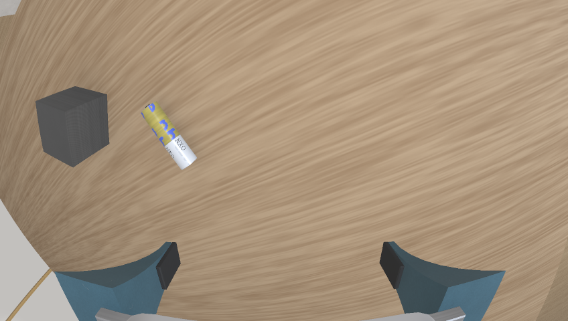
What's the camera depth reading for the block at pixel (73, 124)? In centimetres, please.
14.3 cm
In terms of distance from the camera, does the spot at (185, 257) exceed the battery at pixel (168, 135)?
Yep
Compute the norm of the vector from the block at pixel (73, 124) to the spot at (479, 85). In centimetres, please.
27.3 cm
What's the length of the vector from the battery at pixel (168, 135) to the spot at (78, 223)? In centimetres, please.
24.0 cm
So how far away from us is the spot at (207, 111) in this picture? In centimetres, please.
16.5 cm
